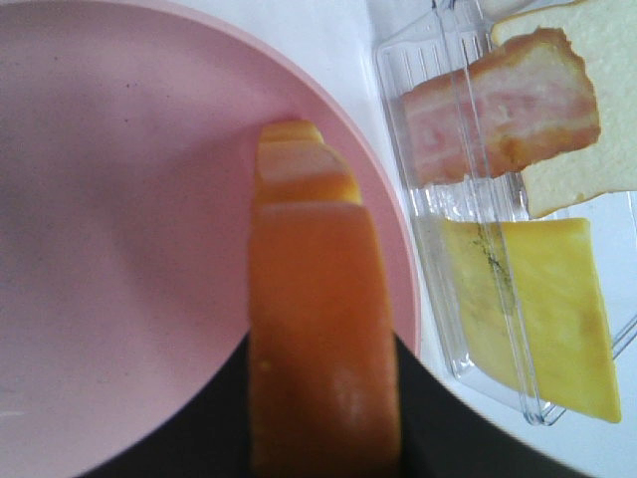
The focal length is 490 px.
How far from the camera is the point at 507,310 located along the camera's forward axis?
0.679 ft

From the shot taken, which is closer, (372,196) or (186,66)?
(186,66)

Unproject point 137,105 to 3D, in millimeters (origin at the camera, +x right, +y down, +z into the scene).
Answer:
(-58, -36, 160)

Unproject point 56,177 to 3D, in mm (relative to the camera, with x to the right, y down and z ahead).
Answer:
(-78, -12, 149)

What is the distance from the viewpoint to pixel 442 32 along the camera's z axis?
191mm

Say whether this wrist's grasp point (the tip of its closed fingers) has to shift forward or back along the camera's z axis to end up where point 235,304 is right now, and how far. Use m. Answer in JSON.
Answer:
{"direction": "forward", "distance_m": 0.062}

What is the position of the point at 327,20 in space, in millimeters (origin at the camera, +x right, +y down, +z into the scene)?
(5, -85, 214)

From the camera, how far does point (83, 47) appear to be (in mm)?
146

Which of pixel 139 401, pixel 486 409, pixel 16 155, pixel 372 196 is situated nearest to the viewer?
pixel 16 155

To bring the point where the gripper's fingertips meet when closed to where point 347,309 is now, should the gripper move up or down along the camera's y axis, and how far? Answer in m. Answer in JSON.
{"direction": "up", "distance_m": 0.020}

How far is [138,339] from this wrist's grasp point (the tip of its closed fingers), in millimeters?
73

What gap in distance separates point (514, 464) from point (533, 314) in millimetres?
153

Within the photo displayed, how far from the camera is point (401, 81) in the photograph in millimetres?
221

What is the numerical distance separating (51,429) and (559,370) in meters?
0.183

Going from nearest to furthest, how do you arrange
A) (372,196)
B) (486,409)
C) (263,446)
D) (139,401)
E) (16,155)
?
(263,446)
(16,155)
(139,401)
(372,196)
(486,409)

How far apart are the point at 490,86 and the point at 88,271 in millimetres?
152

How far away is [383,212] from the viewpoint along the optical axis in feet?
0.635

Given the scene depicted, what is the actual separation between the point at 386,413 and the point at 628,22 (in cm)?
25.3

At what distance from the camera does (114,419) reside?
15.9 centimetres

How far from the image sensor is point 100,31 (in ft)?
0.471

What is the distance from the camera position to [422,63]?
207 millimetres

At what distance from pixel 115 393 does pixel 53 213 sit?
0.198 ft

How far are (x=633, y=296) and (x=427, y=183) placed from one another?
0.163 m

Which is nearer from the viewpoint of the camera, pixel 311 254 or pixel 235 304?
pixel 311 254

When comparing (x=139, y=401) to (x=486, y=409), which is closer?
(x=139, y=401)

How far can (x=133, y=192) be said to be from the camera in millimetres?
162

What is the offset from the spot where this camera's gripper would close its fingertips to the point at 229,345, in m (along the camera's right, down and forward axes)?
(-0.032, 0.016, 0.061)
